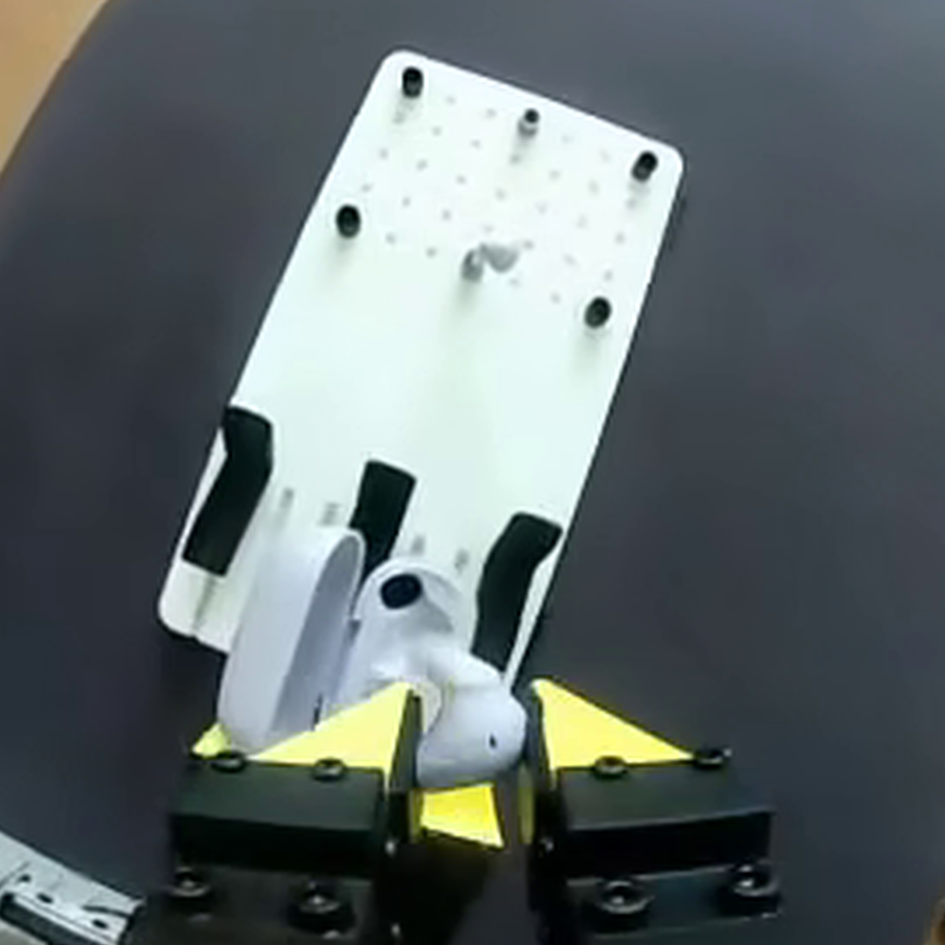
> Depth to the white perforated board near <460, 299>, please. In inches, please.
13.1 in
